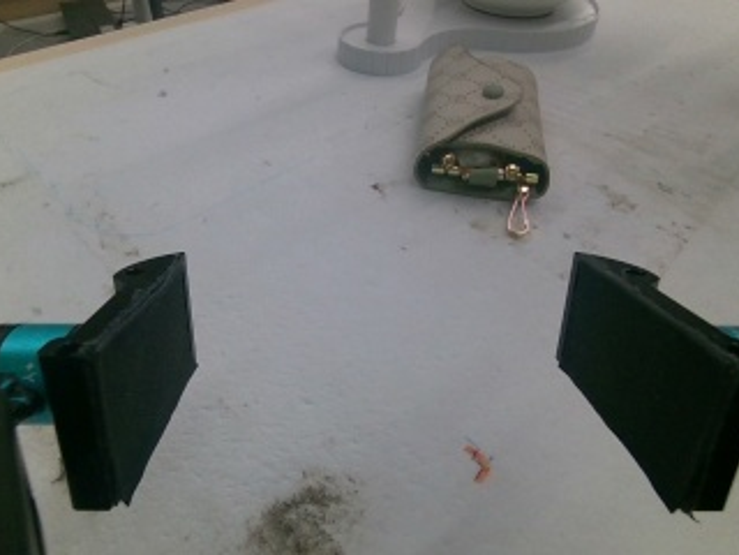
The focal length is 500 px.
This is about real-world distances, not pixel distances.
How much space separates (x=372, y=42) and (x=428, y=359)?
0.807ft

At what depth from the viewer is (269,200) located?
23.2cm

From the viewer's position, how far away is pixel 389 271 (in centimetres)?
20.5

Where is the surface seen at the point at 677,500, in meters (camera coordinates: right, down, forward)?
(0.045, 0.033, 0.076)

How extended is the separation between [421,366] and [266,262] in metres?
0.076

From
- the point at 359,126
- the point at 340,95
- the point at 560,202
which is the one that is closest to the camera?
the point at 560,202

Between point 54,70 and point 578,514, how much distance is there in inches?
14.63

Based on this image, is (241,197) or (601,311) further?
(241,197)

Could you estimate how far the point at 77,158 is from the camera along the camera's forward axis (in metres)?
0.245

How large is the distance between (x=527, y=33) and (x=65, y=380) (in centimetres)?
39.1

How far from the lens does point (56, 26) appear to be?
1911 millimetres

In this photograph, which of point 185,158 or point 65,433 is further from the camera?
point 185,158

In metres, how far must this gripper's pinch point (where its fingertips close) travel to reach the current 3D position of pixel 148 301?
0.050

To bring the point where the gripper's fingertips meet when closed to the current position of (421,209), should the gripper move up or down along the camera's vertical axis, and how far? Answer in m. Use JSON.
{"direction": "up", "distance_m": 0.039}

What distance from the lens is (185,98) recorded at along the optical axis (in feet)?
0.971

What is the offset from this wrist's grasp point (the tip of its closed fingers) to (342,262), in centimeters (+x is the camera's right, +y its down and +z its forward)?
(-1.2, -1.4, 9.3)

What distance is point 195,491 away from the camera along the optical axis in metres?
0.137

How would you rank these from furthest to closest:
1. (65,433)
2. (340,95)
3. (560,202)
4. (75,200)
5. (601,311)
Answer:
1. (340,95)
2. (560,202)
3. (75,200)
4. (601,311)
5. (65,433)

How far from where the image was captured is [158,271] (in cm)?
9.2

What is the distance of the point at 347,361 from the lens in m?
0.173

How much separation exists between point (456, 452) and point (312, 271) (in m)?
0.088

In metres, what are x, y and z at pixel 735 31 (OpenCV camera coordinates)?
(0.308, -0.208, 0.445)

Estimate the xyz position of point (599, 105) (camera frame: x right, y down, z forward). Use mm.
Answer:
(144, -108, 325)

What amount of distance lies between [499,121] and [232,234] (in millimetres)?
136

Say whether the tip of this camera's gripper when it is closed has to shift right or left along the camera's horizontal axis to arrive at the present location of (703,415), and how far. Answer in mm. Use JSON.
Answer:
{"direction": "right", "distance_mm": 45}

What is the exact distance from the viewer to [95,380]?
6.5cm

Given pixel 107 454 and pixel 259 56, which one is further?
pixel 259 56
